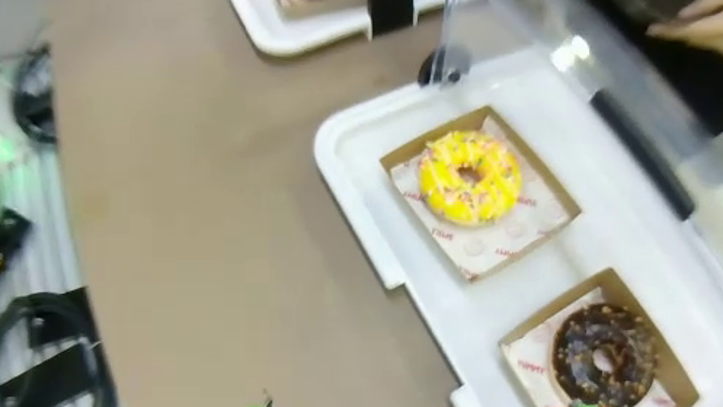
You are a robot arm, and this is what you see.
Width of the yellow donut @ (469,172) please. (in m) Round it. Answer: Approximately 0.09 m.
